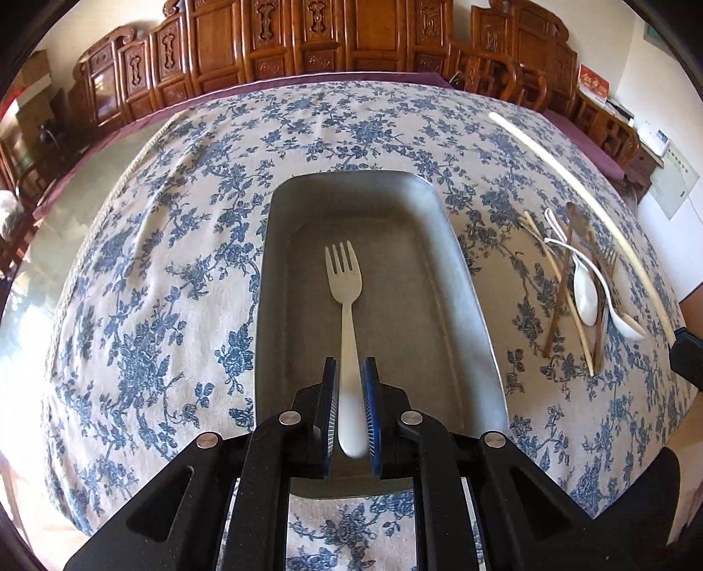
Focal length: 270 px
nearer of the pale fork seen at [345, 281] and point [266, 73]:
pale fork seen at [345, 281]
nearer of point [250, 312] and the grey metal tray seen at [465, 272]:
grey metal tray seen at [465, 272]
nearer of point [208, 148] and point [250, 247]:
point [250, 247]
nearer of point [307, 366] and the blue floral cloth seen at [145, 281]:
point [307, 366]
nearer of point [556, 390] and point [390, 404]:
point [390, 404]
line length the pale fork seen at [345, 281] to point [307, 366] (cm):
6.9
